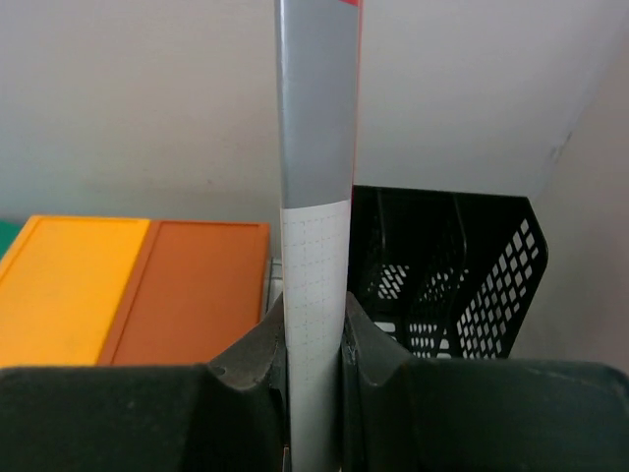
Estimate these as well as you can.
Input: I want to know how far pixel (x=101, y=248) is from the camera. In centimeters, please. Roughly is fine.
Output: 49 centimeters.
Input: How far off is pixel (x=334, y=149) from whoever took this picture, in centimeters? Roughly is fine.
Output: 8 centimeters.
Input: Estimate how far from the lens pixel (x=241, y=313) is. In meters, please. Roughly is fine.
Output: 0.44 meters.
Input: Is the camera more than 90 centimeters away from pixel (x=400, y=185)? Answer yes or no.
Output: No.
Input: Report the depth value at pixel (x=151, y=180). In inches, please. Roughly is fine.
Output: 24 inches.
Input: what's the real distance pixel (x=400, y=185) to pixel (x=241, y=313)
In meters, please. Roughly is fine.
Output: 0.30 meters.
